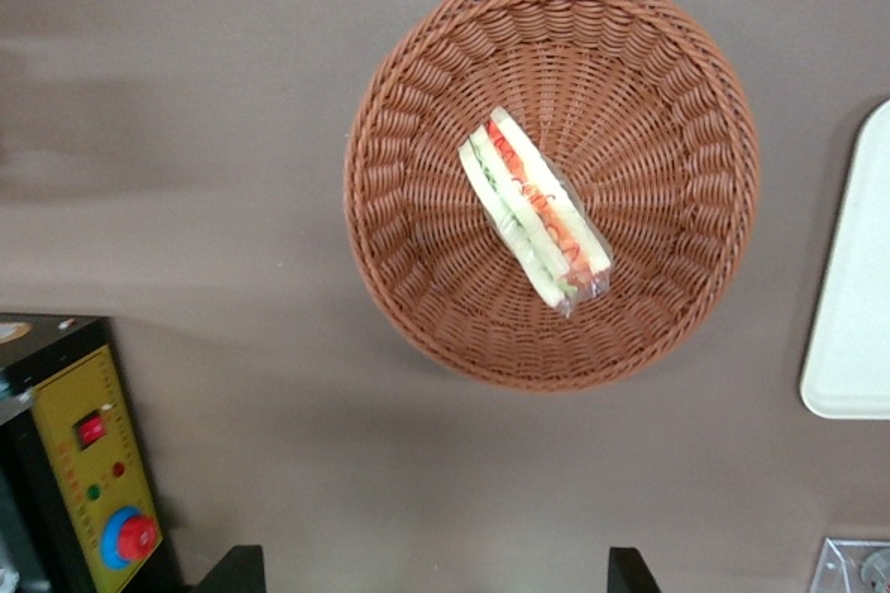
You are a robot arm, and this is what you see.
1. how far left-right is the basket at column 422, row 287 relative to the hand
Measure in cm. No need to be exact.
left 4
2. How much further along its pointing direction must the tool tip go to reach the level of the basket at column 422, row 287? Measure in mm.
333
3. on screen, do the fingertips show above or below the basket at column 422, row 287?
below
